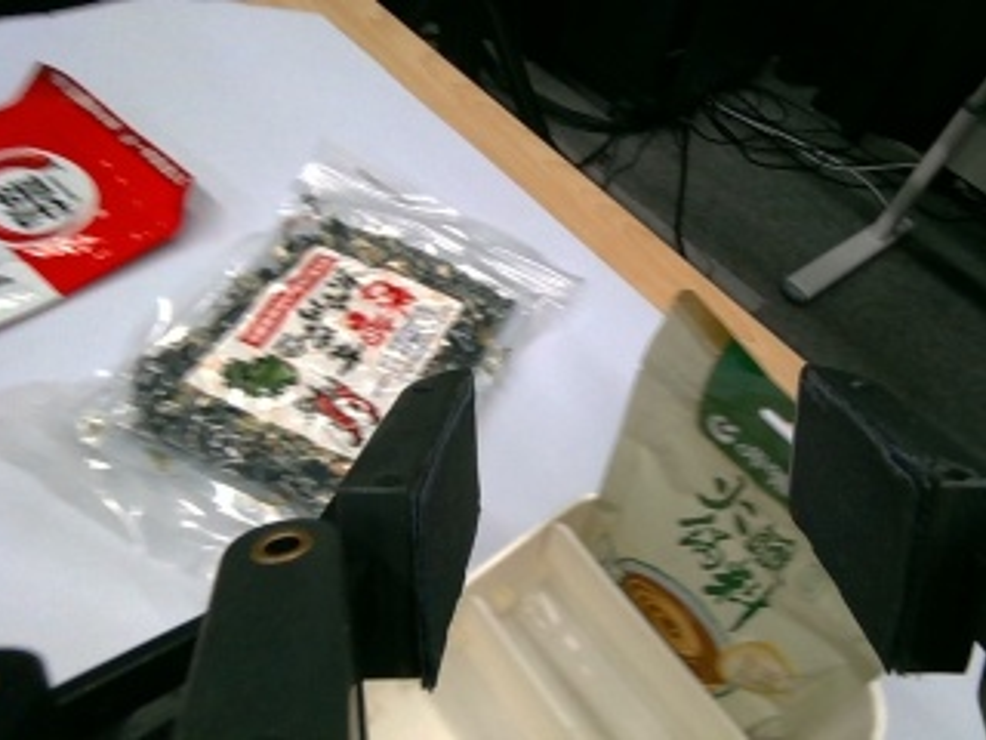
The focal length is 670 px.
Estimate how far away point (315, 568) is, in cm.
6.2
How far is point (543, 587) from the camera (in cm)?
31.9
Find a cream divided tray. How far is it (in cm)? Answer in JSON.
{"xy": [562, 670], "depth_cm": 30.3}
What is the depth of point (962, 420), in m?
1.397
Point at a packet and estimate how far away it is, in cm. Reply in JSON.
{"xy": [691, 531], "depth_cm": 26.6}
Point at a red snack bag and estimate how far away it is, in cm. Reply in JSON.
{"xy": [53, 192], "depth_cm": 39.6}
